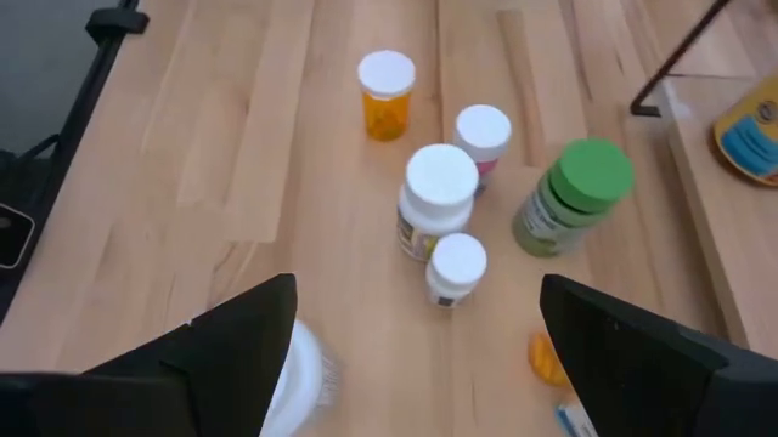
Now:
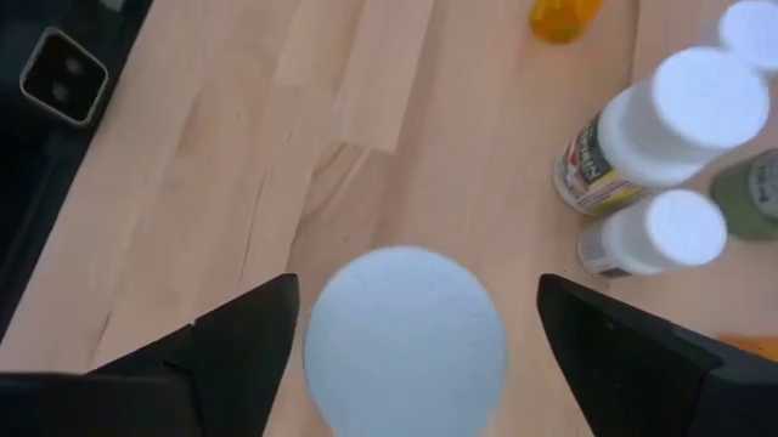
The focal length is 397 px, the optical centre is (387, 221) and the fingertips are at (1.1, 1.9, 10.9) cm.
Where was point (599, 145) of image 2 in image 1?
[401, 213]
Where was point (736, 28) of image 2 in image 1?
[467, 124]
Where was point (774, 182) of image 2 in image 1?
[531, 215]
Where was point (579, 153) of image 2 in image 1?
[399, 219]
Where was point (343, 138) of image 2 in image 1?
[234, 238]
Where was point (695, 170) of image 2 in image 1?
[463, 218]
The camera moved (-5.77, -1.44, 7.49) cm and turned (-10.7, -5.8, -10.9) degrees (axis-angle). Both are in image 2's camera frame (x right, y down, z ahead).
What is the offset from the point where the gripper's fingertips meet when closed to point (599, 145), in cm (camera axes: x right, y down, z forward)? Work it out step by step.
In image 1: (401, 213)
Lens distortion: small
Without the rotation = (401, 213) rotated by (10.7, 5.8, 10.9) degrees = (451, 144)
Parallax in x = 451 - 599 = -148 px
Pixels from centre = 451 - 387 = 64 px
Depth = (focal length · move right - pixels from centre · move ahead) / parallax = (397 · (-5.77) - 64 · 7.49) / (-148) = (-2290.69 - 479.36) / (-148) = -2770.05 / (-148) = 18.7 cm
Right of the camera = (x - centre x) · depth / focal length = (599 - 387) · 18.7 / 397 = 10.0 cm
Down from the camera = (y - centre y) · depth / focal length = (145 - 221) · 18.7 / 397 = -3.6 cm
Offset = (right, down, depth) - fingertips = (10.0, -3.6, 18.7) - (1.1, 1.9, 10.9) = (8.9, -5.5, 7.8) cm
If I closed now, would that point be between the fingertips? no
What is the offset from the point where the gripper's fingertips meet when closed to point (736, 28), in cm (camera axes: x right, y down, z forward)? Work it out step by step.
In image 1: (467, 124)
Lens distortion: small
Without the rotation = (467, 124) rotated by (10.7, 5.8, 10.9) degrees = (543, 60)
Parallax in x = 543 - 736 = -193 px
Pixels from centre = 543 - 387 = 156 px
Depth = (focal length · move right - pixels from centre · move ahead) / parallax = (397 · (-5.77) - 156 · 7.49) / (-193) = (-2290.69 - 1168.44) / (-193) = -3459.13 / (-193) = 17.9 cm
Right of the camera ≈ 15.9 cm
Down from the camera ≈ -8.8 cm
Offset = (right, down, depth) - fingertips = (15.9, -8.8, 17.9) - (1.1, 1.9, 10.9) = (14.8, -10.7, 7.0) cm
If I closed now, would that point be between the fingertips? no
